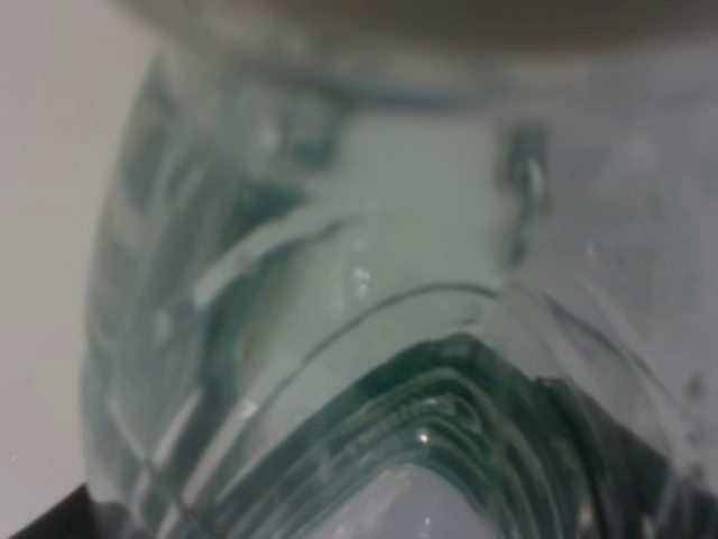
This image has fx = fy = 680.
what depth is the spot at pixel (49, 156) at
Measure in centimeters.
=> 23.4
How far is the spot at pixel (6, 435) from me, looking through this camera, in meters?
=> 0.264
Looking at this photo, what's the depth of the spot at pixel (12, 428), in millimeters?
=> 265
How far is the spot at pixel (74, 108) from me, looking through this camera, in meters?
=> 0.231
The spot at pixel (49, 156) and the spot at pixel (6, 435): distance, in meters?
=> 0.110
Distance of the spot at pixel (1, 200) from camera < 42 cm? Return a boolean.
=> True
